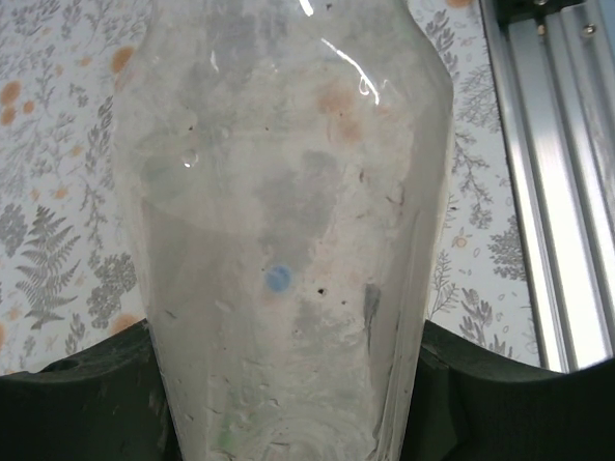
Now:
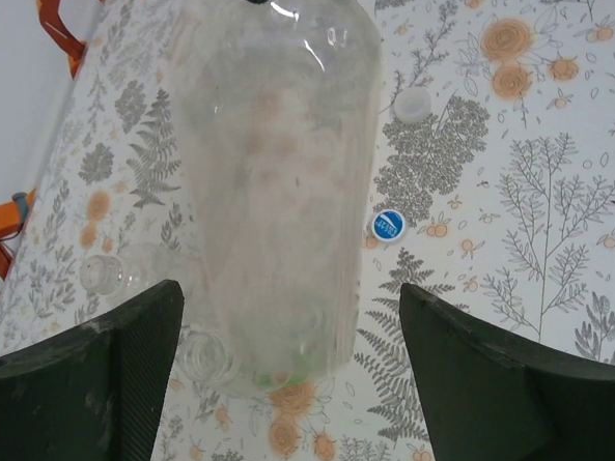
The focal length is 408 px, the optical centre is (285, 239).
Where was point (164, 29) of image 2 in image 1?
[33, 150]
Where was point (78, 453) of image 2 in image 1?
on the gripper
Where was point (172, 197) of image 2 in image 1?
[71, 308]
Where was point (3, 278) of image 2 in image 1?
out of view
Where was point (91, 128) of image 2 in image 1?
out of view
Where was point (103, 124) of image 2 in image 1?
out of view
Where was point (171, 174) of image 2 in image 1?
[65, 286]
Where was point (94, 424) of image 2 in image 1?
on the gripper
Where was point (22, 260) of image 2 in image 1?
out of view
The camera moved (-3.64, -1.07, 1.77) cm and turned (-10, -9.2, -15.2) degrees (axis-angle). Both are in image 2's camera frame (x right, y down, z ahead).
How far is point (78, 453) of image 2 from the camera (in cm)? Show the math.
Match in image 1: it moves with the camera, so can't triangulate
Estimated depth ≈ 8.0 cm
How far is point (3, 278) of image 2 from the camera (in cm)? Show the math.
Match in image 1: out of view, so can't triangulate
Estimated depth ≈ 60.0 cm
